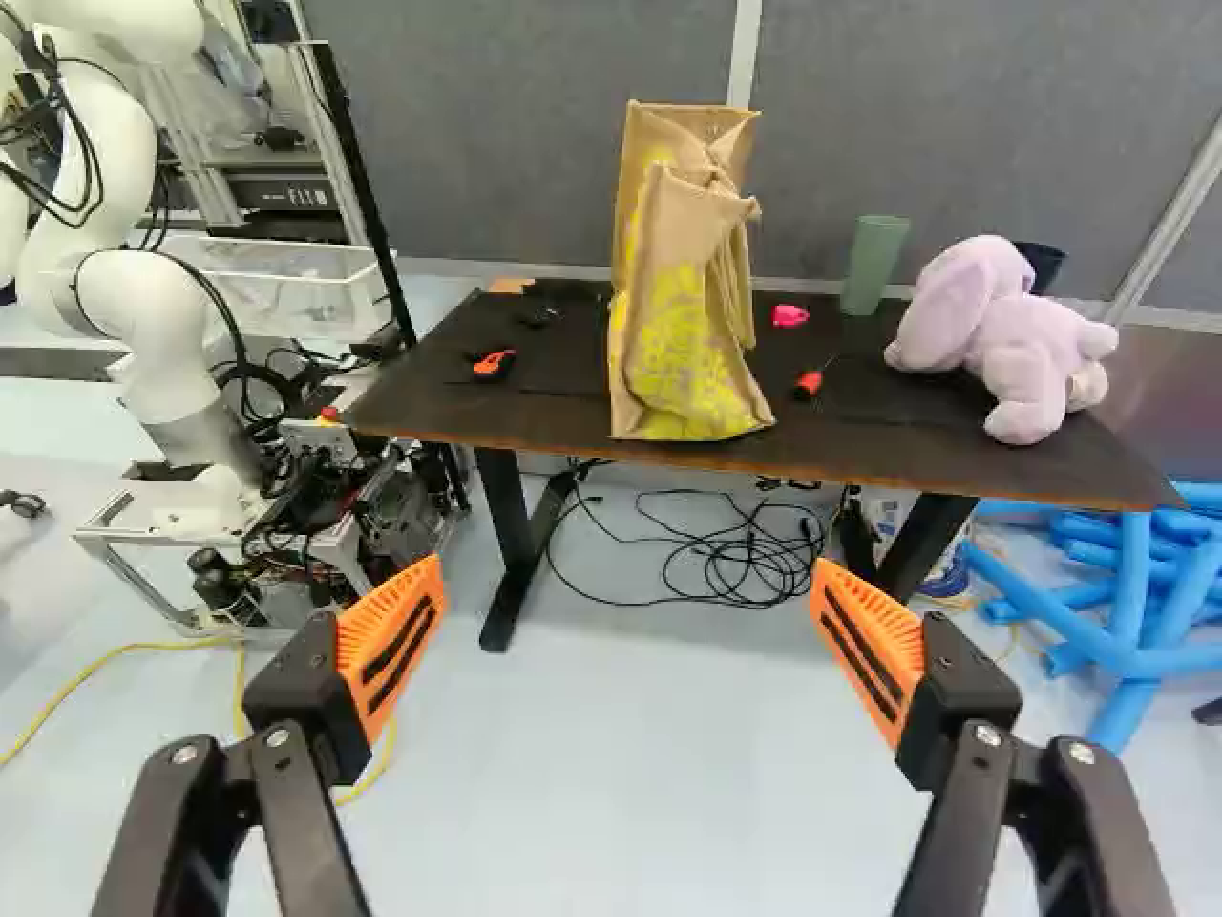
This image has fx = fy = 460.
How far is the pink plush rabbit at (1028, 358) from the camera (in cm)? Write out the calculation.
True size ≈ 28.6 cm
Endpoints: (919, 282), (1094, 404)
Size in pixels = √((1094 − 919)² + (404 − 282)²) = 213 px
Depth = focal length × true size ÷ size in pixels = 460 × 28.6 ÷ 213 = 61.8 cm
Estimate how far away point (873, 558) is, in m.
1.089
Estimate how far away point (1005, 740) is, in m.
0.107
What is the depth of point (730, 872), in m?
0.758
